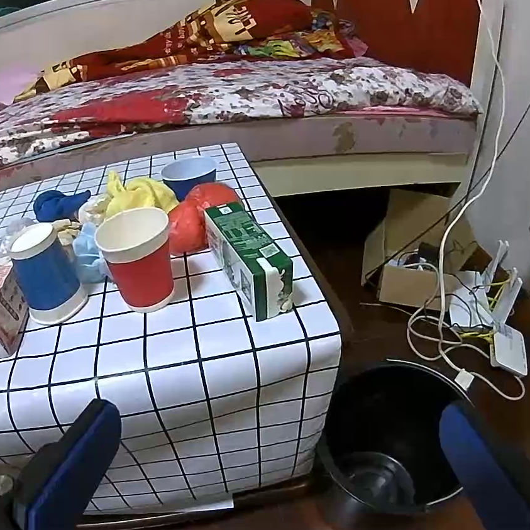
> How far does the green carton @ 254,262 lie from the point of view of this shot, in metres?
About 0.318 m
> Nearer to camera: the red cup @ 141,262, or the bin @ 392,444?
The red cup
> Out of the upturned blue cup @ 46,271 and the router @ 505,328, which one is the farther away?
The router
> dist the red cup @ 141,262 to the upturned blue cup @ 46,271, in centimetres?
About 10.1 cm
